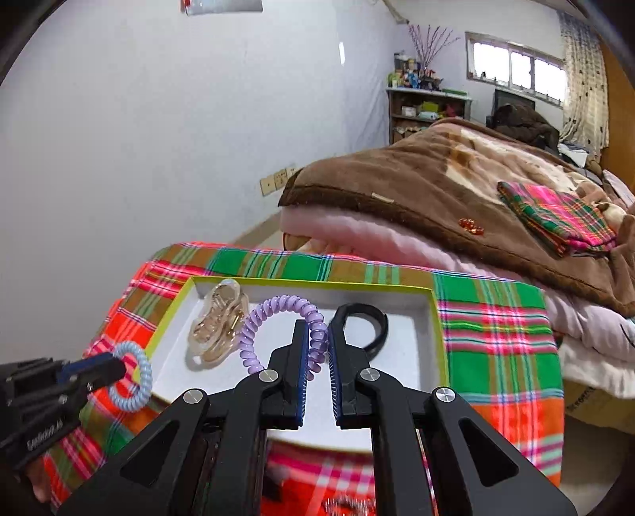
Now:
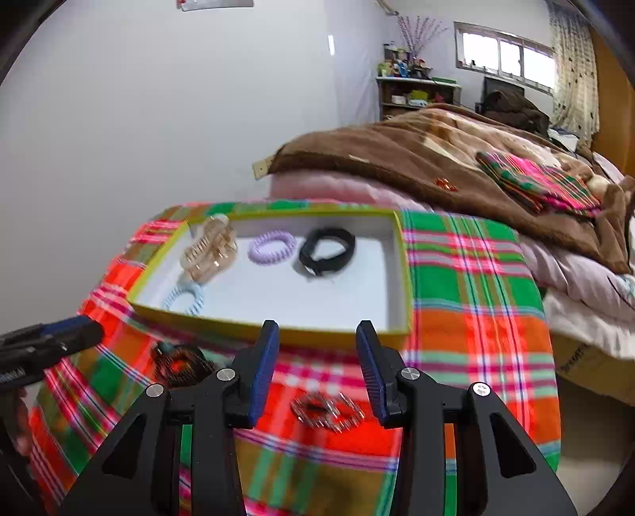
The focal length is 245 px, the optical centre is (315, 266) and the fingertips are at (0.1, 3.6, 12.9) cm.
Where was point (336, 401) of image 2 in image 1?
[365, 500]
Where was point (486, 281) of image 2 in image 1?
[515, 362]
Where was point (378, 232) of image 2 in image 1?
[410, 307]
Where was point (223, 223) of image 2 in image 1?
[234, 293]
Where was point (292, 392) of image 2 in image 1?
[323, 492]
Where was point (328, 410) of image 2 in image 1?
[359, 510]
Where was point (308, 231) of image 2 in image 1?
[333, 303]
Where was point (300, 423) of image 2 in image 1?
out of view
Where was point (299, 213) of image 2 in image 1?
[322, 285]
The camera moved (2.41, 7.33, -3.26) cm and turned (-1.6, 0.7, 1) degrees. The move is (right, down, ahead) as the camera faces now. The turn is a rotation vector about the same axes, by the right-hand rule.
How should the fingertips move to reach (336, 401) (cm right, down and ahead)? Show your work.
Same point in image 1: (365, 500)
Lens distortion: too large to triangulate
Estimated depth ≈ 15.3 cm
Right of the camera ≈ 1.5 cm
Down from the camera ≈ 9.5 cm
From the fingertips = (right, down, depth) − fingertips = (1.5, 9.5, 15.3) − (0.1, 3.6, 12.9) = (1.4, 5.9, 2.4) cm
Would closing now pinch that exact spot? no
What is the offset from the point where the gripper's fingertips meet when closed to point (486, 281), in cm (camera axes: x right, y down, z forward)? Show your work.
Same point in image 1: (515, 362)
Lens distortion: too large to triangulate
Estimated depth ≈ 20.8 cm
Right of the camera ≈ 17.7 cm
Down from the camera ≈ 1.5 cm
From the fingertips = (right, down, depth) − fingertips = (17.7, 1.5, 20.8) − (0.1, 3.6, 12.9) = (17.6, -2.1, 7.9) cm
Would closing now pinch that exact spot? no
